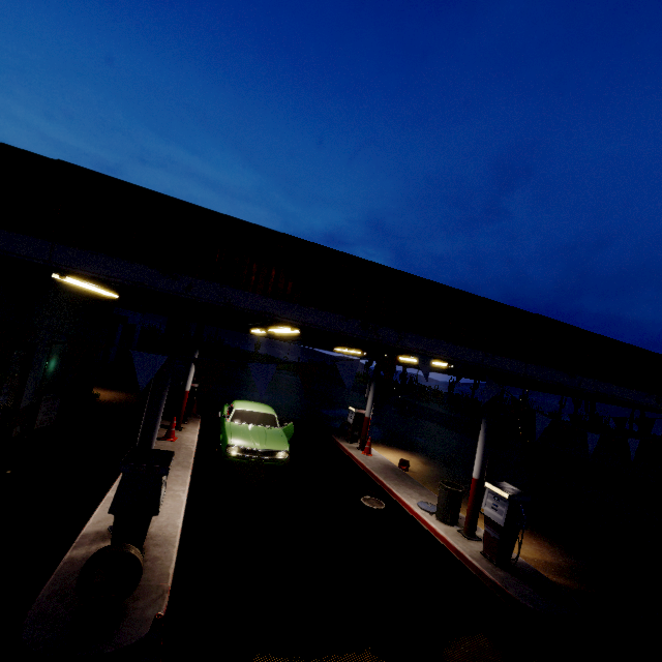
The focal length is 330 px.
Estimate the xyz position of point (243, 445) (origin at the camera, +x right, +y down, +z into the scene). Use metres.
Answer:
(-2.45, 3.21, 9.30)

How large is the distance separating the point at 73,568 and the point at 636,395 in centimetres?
836

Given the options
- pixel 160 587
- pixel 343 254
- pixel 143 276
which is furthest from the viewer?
pixel 160 587

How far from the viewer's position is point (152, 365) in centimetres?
310

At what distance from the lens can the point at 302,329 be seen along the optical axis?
20.3 ft

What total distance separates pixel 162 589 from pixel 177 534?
130cm

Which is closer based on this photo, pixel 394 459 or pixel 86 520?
pixel 86 520

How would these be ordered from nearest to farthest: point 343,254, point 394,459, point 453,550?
1. point 343,254
2. point 453,550
3. point 394,459

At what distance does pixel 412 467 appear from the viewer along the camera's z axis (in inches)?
531

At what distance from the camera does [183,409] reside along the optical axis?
11531 mm

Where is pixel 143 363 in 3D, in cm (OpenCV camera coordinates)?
(-174, 30, 307)

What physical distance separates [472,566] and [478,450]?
243 centimetres

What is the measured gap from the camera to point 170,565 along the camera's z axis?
499 cm

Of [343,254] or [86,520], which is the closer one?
[343,254]

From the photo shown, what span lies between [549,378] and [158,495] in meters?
5.61

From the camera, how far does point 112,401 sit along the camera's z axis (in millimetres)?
14070

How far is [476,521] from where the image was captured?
26.1ft

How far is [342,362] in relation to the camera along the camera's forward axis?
3.67 metres

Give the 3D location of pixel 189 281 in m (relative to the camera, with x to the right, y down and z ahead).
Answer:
(-1.24, -0.43, 2.90)

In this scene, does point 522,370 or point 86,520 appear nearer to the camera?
point 522,370

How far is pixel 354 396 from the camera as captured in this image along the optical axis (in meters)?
36.7

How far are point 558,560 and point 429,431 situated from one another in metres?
14.2

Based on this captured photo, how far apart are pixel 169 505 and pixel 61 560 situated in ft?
6.15
